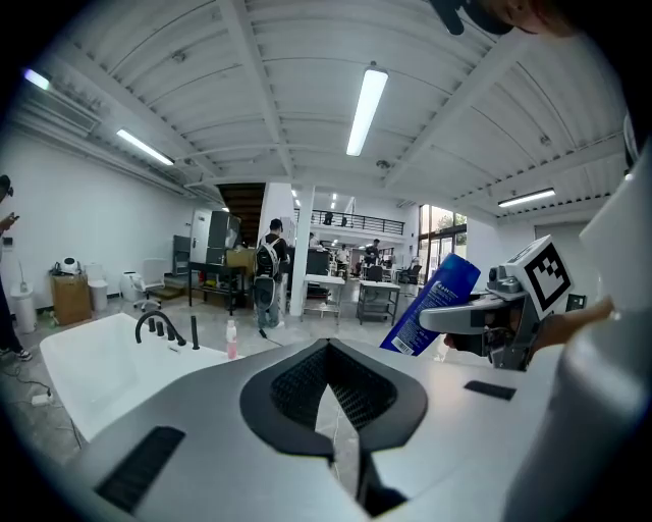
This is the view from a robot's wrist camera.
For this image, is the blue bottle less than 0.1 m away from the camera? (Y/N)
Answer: N
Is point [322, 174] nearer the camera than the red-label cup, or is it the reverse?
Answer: I can't see the red-label cup here.
